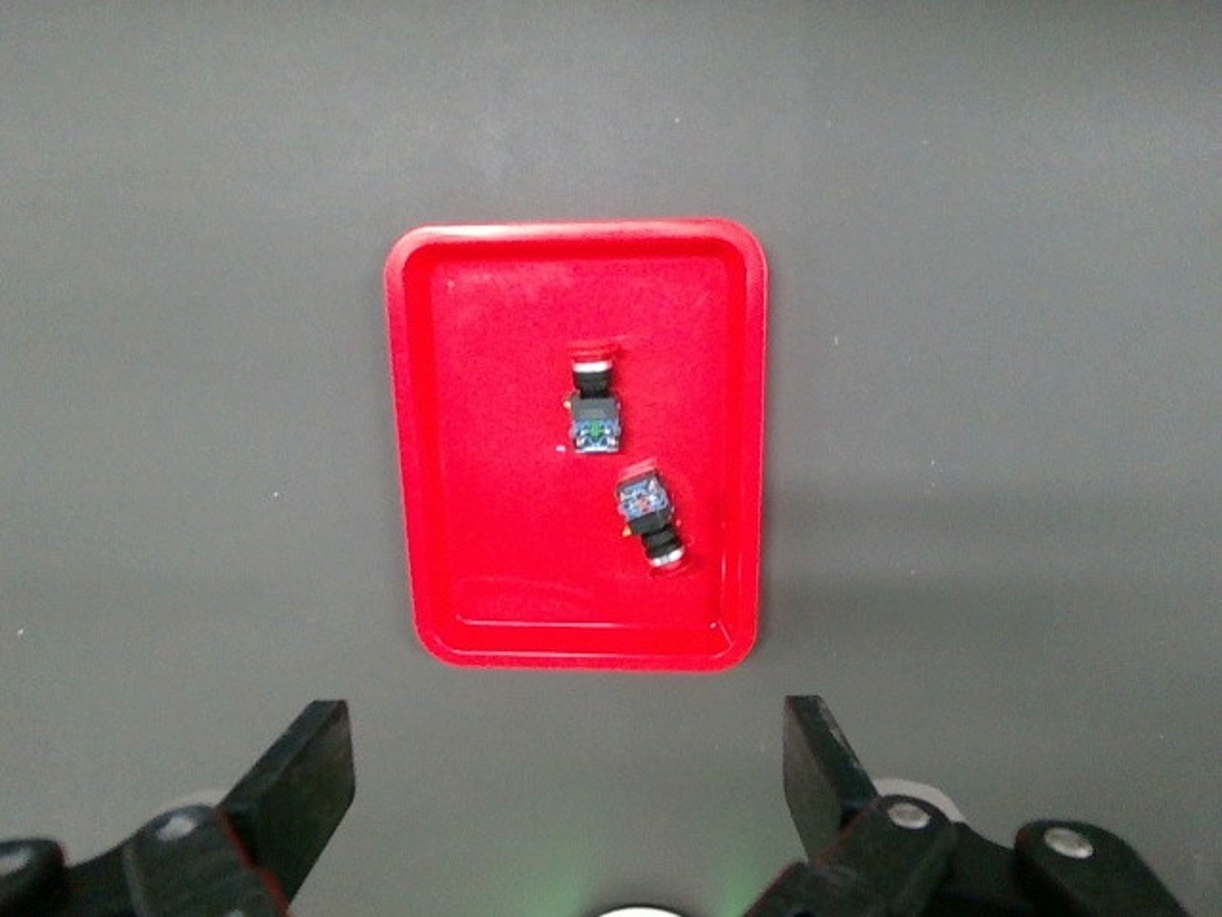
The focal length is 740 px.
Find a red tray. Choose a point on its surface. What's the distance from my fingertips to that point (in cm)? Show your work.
Where the fingertips would meet: at (570, 746), depth ≈ 16.4 cm
Red tray: at (527, 574), depth ≈ 59.0 cm
Forward = object depth - fingertip depth = 59.0 - 16.4 = 42.6 cm
Right of the fingertips ≈ -6.0 cm
Down from the fingertips ≈ 2.3 cm
Distance = √(forward² + right² + down²) = √(42.6² + (-6.0)² + 2.3²) = 43.1 cm
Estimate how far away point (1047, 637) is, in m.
0.571
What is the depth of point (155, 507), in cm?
60.1
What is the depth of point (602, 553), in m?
0.580
